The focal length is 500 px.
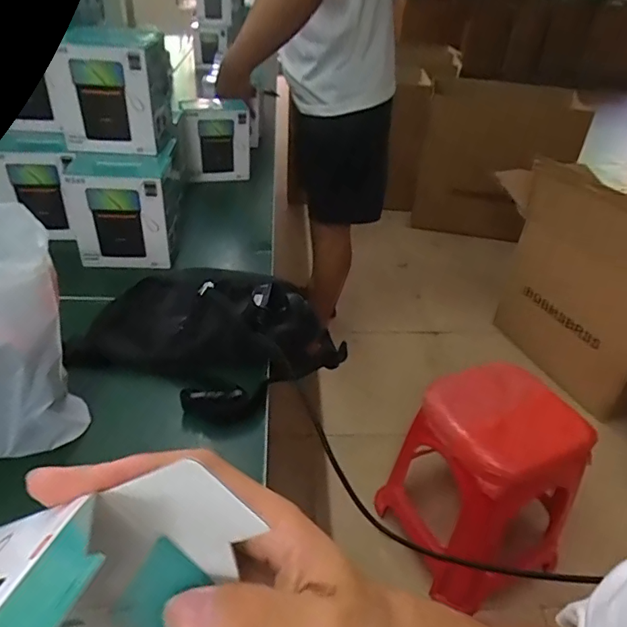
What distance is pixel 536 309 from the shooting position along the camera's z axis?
171.4 centimetres

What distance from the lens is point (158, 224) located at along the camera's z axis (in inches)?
28.82

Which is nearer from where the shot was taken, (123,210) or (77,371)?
(77,371)

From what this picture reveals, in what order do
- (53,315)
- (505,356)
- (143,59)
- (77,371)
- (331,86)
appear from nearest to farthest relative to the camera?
(53,315)
(77,371)
(143,59)
(331,86)
(505,356)

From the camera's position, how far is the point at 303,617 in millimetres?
195

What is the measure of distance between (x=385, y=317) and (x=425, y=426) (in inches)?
42.74

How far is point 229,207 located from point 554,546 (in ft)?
3.50

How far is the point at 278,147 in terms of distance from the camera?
8.488 feet

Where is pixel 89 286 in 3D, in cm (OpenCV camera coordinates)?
(-33.8, -4.0, 75.8)

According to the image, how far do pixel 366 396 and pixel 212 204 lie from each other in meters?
0.78

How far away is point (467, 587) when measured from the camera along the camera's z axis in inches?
41.64

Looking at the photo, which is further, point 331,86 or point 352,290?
point 352,290

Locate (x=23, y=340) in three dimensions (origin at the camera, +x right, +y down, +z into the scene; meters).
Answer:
(-0.245, 0.023, 0.424)

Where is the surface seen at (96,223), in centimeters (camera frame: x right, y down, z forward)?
(-31.2, -13.0, 72.4)

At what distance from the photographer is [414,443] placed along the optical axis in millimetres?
1081

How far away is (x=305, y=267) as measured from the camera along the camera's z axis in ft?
7.53

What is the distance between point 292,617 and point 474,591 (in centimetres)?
104.3

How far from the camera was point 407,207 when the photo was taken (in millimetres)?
2609

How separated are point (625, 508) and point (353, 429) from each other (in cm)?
83.1

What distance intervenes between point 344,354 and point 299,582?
434 millimetres

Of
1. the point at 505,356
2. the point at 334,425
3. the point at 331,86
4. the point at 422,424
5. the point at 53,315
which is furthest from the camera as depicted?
the point at 505,356

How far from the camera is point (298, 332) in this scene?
60.7cm

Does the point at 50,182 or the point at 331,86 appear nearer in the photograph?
the point at 50,182
